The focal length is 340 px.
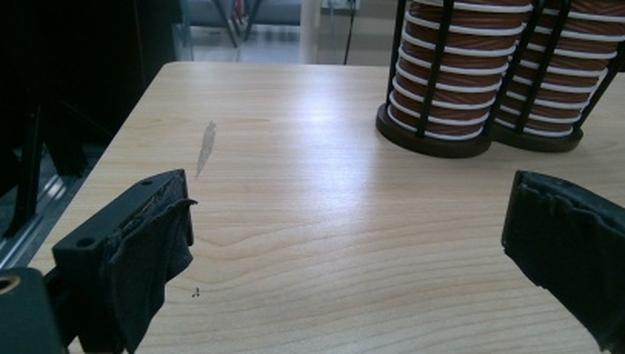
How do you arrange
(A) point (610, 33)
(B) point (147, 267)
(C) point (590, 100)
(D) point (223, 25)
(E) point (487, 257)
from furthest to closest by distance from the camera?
1. (D) point (223, 25)
2. (C) point (590, 100)
3. (A) point (610, 33)
4. (E) point (487, 257)
5. (B) point (147, 267)

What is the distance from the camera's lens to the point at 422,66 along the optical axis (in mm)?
260

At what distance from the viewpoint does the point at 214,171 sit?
24.3cm

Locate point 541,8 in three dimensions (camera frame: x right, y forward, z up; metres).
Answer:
(0.170, 0.247, 0.125)

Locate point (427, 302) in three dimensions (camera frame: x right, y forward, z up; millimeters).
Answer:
(55, 160, -61)

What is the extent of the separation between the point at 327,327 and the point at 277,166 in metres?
0.133

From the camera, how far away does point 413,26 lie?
0.855 ft

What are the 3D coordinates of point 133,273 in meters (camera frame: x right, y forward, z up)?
(-0.035, 0.065, -0.019)

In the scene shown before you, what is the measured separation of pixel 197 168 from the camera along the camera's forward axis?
244 millimetres

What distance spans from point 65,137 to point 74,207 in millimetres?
1218

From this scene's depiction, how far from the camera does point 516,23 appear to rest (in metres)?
0.235

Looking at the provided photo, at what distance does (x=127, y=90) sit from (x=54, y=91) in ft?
0.742

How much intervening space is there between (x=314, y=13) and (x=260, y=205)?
1.521 m

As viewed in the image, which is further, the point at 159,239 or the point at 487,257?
the point at 487,257

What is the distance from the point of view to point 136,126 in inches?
11.49

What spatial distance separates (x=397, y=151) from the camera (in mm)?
287

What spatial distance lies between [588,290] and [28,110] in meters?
1.402

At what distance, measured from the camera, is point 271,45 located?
3.344 metres

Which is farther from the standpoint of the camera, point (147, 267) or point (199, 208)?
point (199, 208)

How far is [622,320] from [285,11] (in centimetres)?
350.3

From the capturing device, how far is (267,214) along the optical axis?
0.207 metres

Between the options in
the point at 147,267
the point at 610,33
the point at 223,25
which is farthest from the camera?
the point at 223,25
